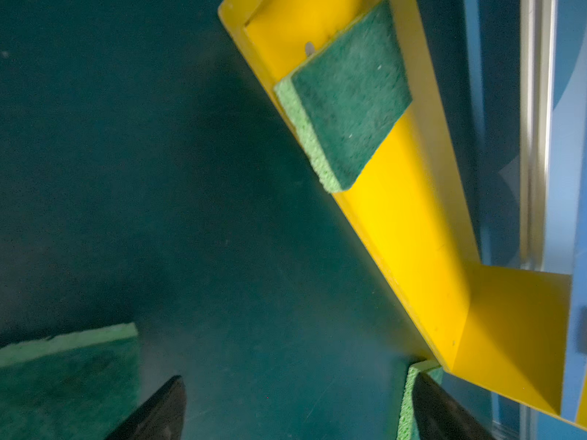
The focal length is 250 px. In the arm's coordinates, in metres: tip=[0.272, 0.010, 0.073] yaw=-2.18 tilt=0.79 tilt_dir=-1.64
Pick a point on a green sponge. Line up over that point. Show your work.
Green sponge: pixel (344, 96)
Spot straight below the gripper: (220, 330)
Error right in the image ≈ 0.070 m
Error up in the image ≈ 0.130 m
Image right, in the arm's axes = (cos(yaw), sin(yaw)) = (cos(-2.18), sin(-2.18)) = (-0.572, -0.820)
Image up, in the arm's axes = (-sin(yaw), cos(yaw)) = (0.820, -0.572)
Move = error right * image right + error up * image up = 0.070 * (-0.572, -0.820) + 0.130 * (0.820, -0.572) = (0.067, -0.132) m
Goal = tip + move = (0.272, 0.010) + (0.067, -0.132) = (0.339, -0.122) m
Length of the move = sqrt(0.067^2 + (-0.132)^2) = 0.148 m
Lined up already (within 0.02 m)? 0.148 >= 0.02, so no
